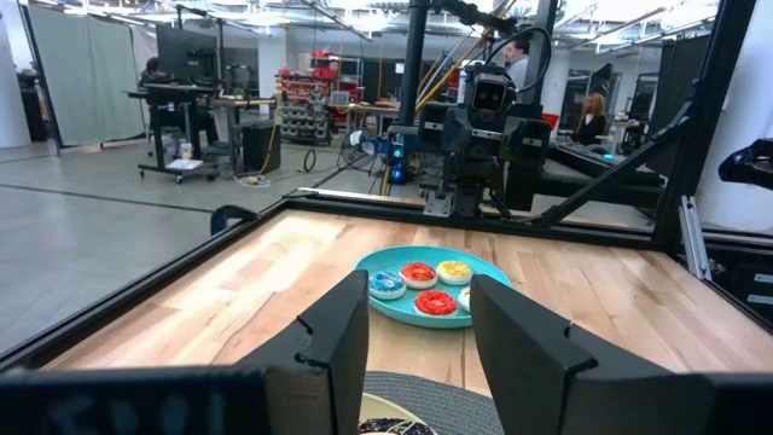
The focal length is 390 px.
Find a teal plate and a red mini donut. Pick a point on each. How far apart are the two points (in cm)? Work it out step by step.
Teal plate: at (388, 260), depth ≈ 52.3 cm
Red mini donut: at (436, 303), depth ≈ 42.4 cm
Difference across the image ≈ 6.5 cm
Depth difference = 52.3 - 42.4 = 9.9 cm
Distance = √(difference across the image² + depth difference²) = √(6.5² + 9.9²) = 11.8 cm
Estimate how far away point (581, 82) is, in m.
3.951
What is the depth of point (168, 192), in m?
3.222
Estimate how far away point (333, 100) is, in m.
4.579
